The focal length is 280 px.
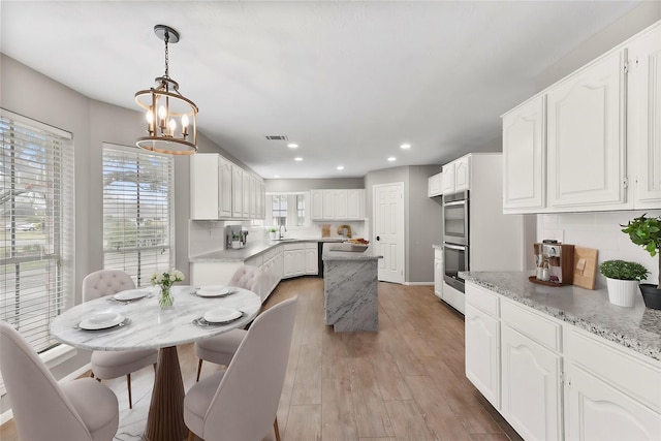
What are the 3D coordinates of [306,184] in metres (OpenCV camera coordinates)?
(-0.65, -0.97, 7.44)

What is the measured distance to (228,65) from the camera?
6.99 ft

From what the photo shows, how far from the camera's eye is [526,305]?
5.13 feet

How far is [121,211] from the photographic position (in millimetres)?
2889

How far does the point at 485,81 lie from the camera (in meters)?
2.42

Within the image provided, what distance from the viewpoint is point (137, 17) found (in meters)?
1.62

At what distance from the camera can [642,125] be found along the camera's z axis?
1.29m

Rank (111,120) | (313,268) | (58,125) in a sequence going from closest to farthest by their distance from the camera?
1. (58,125)
2. (111,120)
3. (313,268)

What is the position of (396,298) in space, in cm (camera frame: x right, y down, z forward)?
(115, 137, 485)

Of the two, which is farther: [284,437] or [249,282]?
[249,282]

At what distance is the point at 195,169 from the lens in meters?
3.51

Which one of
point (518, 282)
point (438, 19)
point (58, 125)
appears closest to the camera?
point (438, 19)

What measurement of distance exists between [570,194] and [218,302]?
2366 mm

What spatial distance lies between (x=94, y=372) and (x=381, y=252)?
5.26 m

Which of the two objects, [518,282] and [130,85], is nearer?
[518,282]

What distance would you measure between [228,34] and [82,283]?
8.38 ft

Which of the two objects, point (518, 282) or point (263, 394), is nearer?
point (263, 394)

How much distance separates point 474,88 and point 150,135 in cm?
266

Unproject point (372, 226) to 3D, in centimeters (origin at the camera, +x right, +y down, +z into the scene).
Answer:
(98, 15, 652)

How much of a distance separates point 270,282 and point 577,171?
438 cm

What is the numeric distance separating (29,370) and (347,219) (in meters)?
6.28

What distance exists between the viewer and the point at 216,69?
2.19m

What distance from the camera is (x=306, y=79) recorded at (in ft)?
7.66
